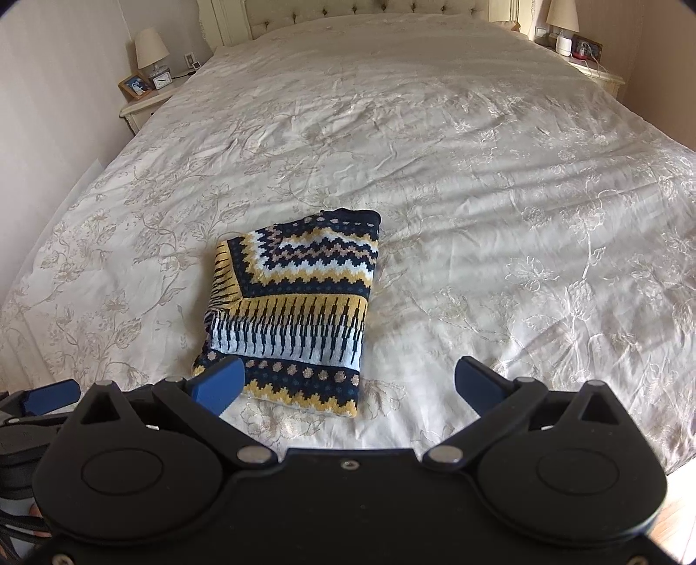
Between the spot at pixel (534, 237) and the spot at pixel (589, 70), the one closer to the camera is the spot at pixel (534, 237).
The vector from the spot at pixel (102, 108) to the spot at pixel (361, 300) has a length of 77.2 inches.
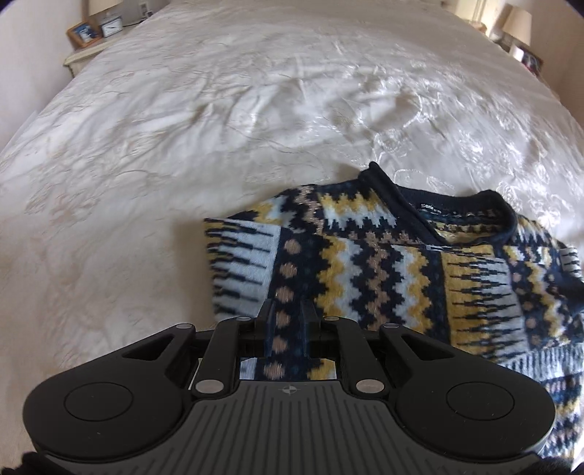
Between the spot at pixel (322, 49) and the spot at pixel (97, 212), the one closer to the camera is the spot at pixel (97, 212).
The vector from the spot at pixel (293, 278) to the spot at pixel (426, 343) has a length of 5.1 inches.
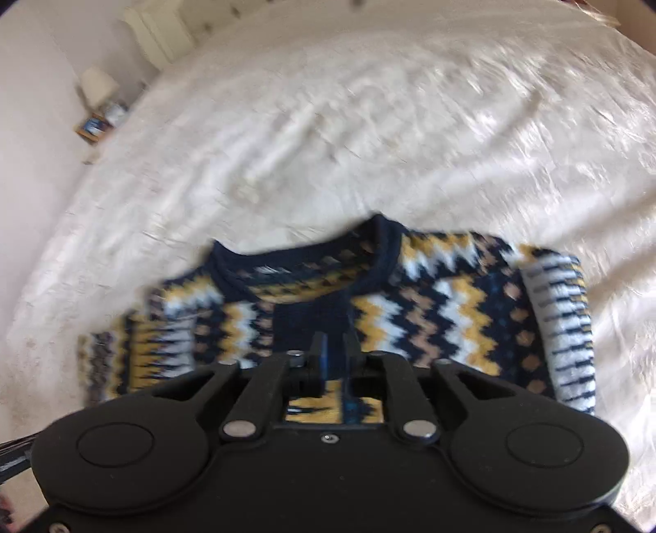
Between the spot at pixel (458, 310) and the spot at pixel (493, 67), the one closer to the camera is the spot at pixel (458, 310).
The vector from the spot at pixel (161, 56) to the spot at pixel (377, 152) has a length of 62.5 inches.
